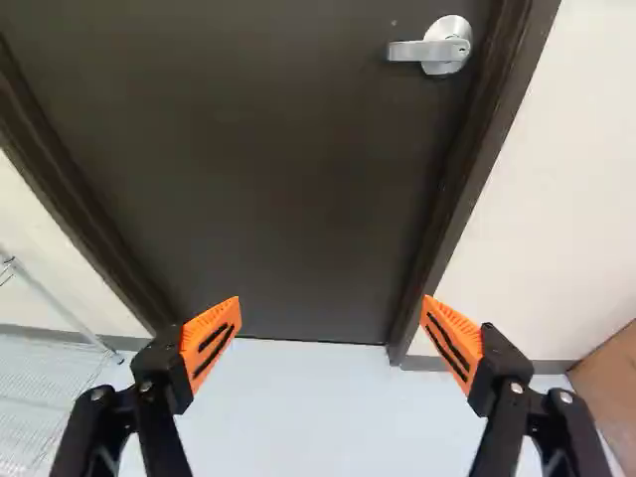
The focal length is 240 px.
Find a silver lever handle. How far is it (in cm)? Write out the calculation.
Pixel: (431, 48)
Endpoints: (424, 34), (445, 75)
Size in pixels = √((445 - 424)² + (75 - 34)²) = 46 px
True size ≈ 6.6 cm
Depth = focal length · true size / size in pixels = 240 · 6.6 / 46 = 34.4 cm
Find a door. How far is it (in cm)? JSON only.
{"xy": [247, 180], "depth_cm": 55.9}
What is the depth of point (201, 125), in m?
0.48
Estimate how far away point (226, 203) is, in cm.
60.8
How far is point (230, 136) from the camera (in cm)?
49.4
